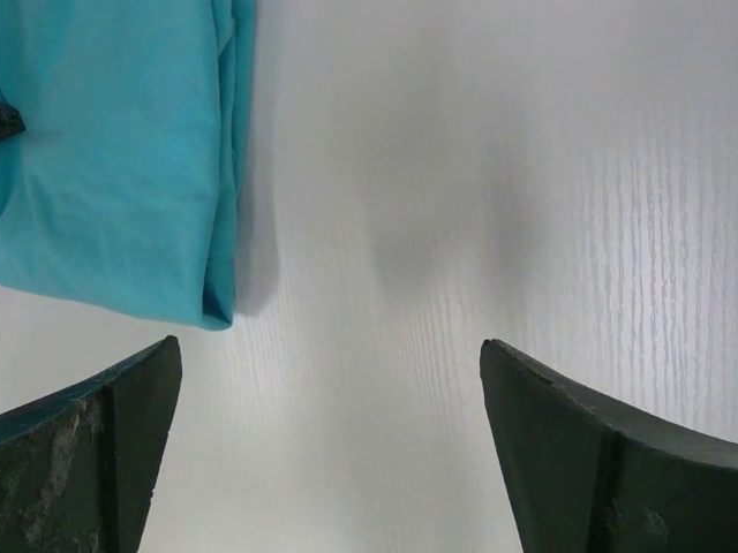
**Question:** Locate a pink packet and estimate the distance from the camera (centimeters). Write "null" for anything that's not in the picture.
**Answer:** null

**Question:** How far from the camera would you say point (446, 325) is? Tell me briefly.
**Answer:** 25 cm from the camera.

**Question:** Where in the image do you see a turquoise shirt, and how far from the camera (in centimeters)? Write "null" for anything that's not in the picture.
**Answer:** (96, 150), 27 cm

